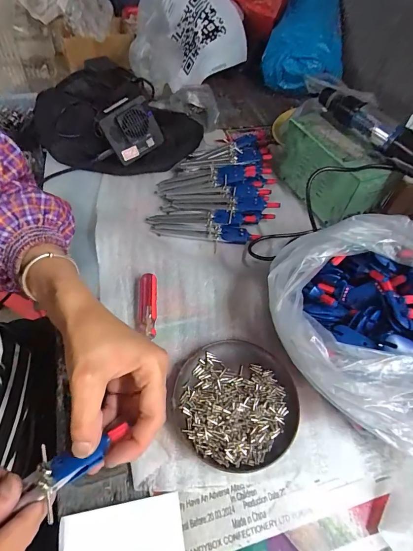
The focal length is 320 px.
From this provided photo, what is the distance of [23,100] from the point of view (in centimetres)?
78.5

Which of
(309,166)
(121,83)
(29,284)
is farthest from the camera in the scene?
(121,83)

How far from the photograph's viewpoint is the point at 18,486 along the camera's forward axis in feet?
0.700

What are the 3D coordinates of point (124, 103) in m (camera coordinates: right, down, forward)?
(-0.117, -0.246, 0.461)

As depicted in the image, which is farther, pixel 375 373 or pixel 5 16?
pixel 5 16

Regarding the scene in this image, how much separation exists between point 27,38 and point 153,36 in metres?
0.574

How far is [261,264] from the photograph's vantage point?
42.6cm

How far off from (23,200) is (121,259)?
5.30 inches

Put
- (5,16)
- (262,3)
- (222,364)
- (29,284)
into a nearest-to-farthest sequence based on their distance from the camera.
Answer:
(29,284) < (222,364) < (262,3) < (5,16)

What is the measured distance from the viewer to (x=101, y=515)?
0.844 feet

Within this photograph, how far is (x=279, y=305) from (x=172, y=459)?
0.169 metres

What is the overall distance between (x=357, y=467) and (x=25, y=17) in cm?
134.1

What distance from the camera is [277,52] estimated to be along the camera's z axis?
67.4 cm

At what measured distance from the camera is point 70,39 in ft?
2.256

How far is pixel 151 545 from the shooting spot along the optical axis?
0.822 feet

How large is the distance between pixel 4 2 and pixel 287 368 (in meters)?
1.273

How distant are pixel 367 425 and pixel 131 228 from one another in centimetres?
35.3

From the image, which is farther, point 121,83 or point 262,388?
point 121,83

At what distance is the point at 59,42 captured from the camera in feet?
2.321

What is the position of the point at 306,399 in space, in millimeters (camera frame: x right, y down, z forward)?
(101, 125, 323)

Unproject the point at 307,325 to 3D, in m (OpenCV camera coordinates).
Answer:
(0.086, 0.042, 0.274)

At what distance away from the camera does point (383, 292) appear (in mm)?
301

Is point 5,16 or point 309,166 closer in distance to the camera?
point 309,166
